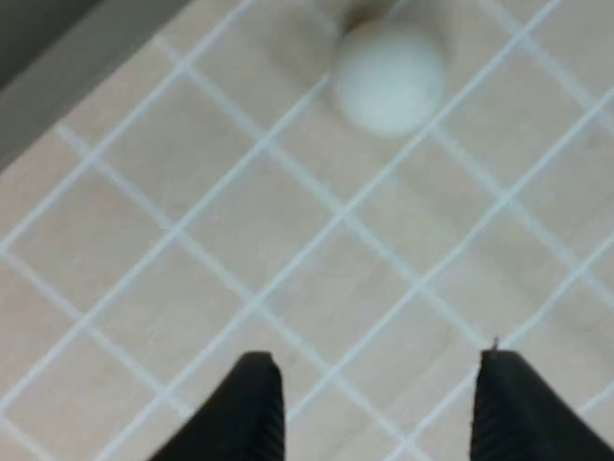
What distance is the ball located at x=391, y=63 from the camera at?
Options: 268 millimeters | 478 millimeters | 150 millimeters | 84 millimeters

268 millimeters

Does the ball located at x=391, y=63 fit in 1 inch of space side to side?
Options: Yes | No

No

